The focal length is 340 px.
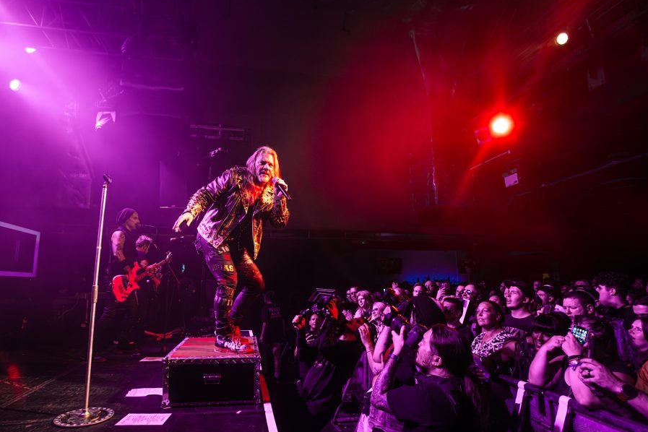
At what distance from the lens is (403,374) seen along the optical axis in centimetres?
291

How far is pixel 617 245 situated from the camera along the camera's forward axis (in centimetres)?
1322

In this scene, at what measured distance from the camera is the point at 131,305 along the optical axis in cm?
580

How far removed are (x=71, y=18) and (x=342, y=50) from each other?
19.8ft

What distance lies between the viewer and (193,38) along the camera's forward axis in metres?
7.15

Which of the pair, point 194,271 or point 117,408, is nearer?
point 117,408

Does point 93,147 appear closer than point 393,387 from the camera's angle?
No

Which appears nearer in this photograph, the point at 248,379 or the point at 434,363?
the point at 434,363

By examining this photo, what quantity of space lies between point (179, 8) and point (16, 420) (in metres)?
6.85

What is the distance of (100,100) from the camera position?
323 inches

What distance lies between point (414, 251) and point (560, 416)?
11.8m

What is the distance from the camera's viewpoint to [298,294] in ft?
40.3

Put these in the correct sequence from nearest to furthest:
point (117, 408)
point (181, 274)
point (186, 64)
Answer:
point (117, 408) < point (186, 64) < point (181, 274)

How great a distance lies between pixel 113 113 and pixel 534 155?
1088 centimetres

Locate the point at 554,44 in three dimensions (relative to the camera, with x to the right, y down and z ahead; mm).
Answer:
(4542, -3382, 6984)

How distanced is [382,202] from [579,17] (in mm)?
6627

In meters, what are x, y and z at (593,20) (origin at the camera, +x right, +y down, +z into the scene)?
(4.73, -3.43, 6.25)

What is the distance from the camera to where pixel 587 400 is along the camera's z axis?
2.17 m

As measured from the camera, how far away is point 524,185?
33.0 ft

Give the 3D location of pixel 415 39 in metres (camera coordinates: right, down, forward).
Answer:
(2.01, -3.91, 7.73)

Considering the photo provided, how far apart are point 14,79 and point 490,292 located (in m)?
12.5

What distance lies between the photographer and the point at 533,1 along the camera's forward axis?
671 centimetres

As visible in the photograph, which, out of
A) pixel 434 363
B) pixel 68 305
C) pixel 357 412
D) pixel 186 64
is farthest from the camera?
pixel 68 305
